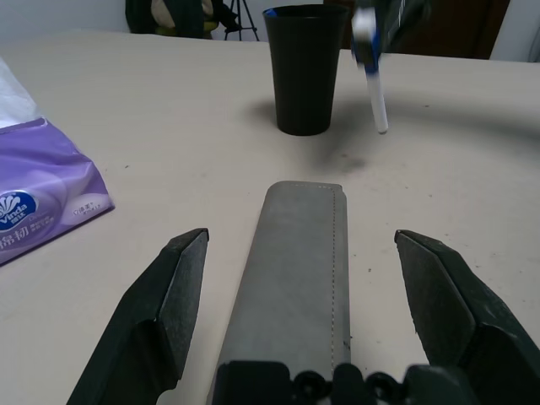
For my depth test, please say which of the spot at x=365, y=280 and the spot at x=260, y=151 is the farther object.
=> The spot at x=260, y=151.
Calculate the distance from the spot at x=219, y=114 to the spot at x=227, y=245.
=> About 242 mm.
Judge whether the spot at x=227, y=245 lies more than 300 mm away from the camera.
=> No.
How far is the spot at x=507, y=116 away from the spot at x=303, y=236?
=> About 350 mm.
Is the spot at x=219, y=114 nearer than 200 mm to the camera or not?
=> No.
The spot at x=507, y=116 further away than the spot at x=303, y=236?
=> Yes.
How far back from the lens is the spot at x=295, y=155?
=> About 335 mm.
Roughly how far is the spot at x=260, y=151 from the spot at x=365, y=280 in the actual scene?
=> About 185 mm.
